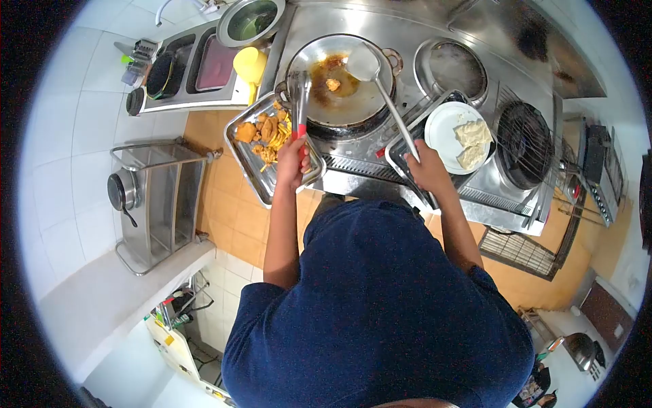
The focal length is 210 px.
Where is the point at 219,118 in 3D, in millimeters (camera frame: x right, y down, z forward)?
(-956, -686, 1392)

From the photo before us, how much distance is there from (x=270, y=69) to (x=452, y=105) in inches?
24.68

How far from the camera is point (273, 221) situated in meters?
0.460

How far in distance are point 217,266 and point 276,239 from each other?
69.48 inches

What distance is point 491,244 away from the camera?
4.949 feet

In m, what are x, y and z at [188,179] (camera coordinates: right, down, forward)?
(-1.128, -0.183, 1.270)

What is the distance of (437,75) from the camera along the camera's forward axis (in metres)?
0.547

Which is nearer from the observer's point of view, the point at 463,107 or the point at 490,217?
the point at 463,107

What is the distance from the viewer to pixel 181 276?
1.259 m

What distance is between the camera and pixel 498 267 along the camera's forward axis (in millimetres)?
1645

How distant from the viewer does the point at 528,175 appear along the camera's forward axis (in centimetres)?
61.2

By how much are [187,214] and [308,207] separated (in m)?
1.010

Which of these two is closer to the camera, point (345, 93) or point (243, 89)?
point (345, 93)

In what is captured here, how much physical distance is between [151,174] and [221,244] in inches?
45.75

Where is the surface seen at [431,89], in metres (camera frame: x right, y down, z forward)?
(0.324, -0.394, 0.595)

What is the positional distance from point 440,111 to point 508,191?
50.2 centimetres

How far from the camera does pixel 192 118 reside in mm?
1306

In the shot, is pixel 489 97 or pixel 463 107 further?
pixel 489 97

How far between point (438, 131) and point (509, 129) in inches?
14.68

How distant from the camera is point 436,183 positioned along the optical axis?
0.398 meters

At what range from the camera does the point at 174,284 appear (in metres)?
1.179
